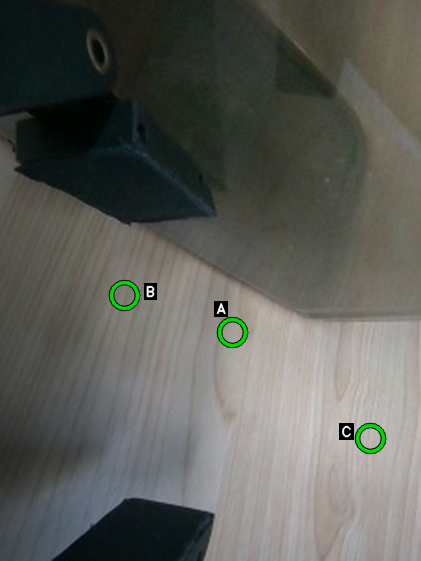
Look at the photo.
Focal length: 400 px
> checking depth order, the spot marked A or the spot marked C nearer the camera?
The spot marked A
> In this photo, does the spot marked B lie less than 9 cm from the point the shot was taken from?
No
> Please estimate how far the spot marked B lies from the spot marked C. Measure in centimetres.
Roughly 13.7 cm
